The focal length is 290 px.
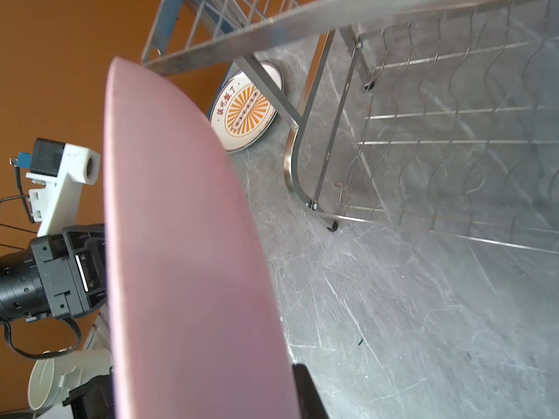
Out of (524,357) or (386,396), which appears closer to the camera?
(524,357)

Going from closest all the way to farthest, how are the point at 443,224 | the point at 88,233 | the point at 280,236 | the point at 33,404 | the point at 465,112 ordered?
the point at 88,233, the point at 443,224, the point at 465,112, the point at 280,236, the point at 33,404

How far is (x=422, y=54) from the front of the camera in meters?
0.446

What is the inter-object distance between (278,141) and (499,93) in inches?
12.99

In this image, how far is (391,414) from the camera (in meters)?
0.325

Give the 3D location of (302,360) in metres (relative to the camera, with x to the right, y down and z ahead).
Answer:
(0.030, 0.196, 0.396)

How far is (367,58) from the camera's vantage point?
49.9 centimetres

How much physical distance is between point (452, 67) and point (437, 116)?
0.072m

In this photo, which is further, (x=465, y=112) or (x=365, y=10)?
(x=465, y=112)

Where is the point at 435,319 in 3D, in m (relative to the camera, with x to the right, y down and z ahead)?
(0.176, 0.117, 0.332)

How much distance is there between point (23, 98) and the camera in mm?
501

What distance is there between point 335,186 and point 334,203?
0.027 m

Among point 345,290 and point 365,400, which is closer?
point 365,400

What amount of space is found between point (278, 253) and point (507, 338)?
0.295 metres

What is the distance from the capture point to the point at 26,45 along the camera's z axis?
48.8 centimetres

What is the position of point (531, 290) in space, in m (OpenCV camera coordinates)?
(0.253, 0.076, 0.298)

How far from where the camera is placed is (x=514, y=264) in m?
0.312

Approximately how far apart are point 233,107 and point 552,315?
1.962ft

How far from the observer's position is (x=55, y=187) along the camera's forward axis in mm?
249

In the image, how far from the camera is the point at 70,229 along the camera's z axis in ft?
0.724

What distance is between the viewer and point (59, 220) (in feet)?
0.837

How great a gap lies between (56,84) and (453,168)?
0.682m

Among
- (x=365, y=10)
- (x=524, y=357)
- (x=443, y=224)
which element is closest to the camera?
(x=365, y=10)
